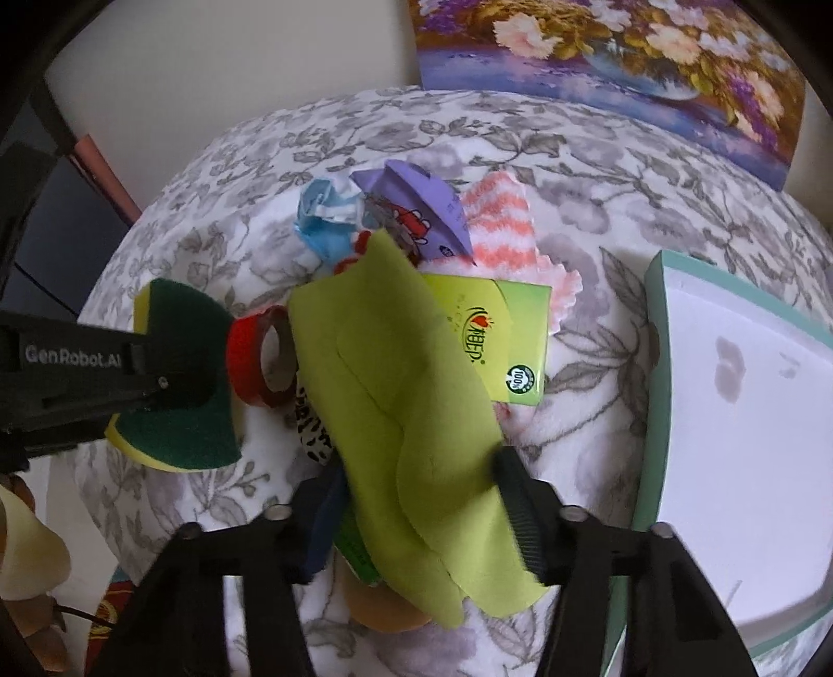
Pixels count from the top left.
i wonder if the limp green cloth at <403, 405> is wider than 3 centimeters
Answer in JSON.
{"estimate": true}
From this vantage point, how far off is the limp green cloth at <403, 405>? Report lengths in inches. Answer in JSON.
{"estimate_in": 4.4}
